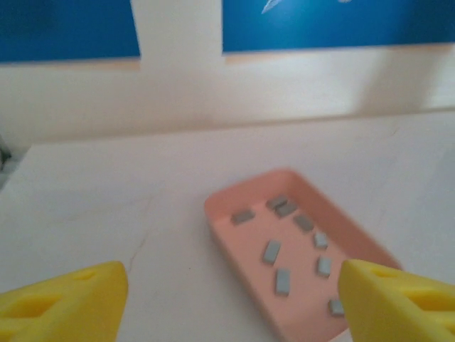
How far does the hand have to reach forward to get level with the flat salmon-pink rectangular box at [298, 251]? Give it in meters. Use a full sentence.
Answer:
Along the gripper's pointing direction, the flat salmon-pink rectangular box at [298, 251] lies ahead of the fingertips by 0.172 m.
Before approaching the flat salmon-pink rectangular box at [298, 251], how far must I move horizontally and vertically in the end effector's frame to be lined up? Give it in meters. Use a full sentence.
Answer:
To center the flat salmon-pink rectangular box at [298, 251] on the tool axis, the gripper moves 0.076 m right and 0.143 m down.
